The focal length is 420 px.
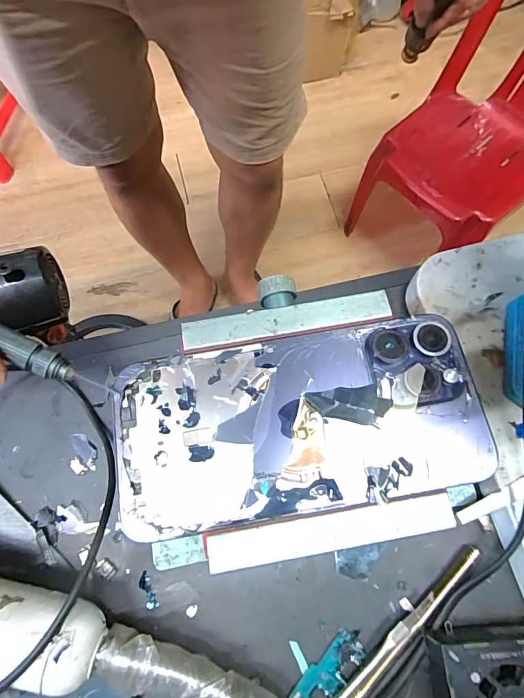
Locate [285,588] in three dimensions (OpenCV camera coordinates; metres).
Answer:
(0.013, 0.129, 0.226)

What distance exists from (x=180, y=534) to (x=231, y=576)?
78mm

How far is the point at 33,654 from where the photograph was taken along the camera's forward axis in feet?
0.57

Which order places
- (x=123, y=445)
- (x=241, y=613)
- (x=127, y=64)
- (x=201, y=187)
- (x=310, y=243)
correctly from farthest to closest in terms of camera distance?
1. (x=201, y=187)
2. (x=310, y=243)
3. (x=127, y=64)
4. (x=241, y=613)
5. (x=123, y=445)

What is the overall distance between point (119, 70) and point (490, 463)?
59.1cm

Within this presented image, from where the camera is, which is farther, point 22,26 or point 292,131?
point 292,131

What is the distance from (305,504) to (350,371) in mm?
61

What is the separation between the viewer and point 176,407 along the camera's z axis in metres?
0.19

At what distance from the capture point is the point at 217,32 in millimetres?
470

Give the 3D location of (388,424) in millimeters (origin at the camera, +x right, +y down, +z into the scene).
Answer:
(55, 33, 181)

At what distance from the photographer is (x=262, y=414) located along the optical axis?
184 millimetres

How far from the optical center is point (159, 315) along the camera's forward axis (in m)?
1.10

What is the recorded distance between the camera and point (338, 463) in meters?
0.18

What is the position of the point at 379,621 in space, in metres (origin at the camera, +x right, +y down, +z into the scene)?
(0.061, 0.142, 0.218)

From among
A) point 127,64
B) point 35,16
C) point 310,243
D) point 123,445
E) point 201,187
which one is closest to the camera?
point 123,445

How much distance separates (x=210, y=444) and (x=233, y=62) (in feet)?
1.65

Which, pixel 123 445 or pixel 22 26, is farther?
pixel 22 26

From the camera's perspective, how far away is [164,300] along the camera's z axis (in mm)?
1112

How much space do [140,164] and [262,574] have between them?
68.7 cm

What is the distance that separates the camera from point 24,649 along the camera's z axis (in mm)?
178

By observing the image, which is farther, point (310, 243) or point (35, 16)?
point (310, 243)

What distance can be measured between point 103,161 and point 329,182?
762mm

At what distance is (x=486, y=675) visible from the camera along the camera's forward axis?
18.6 cm
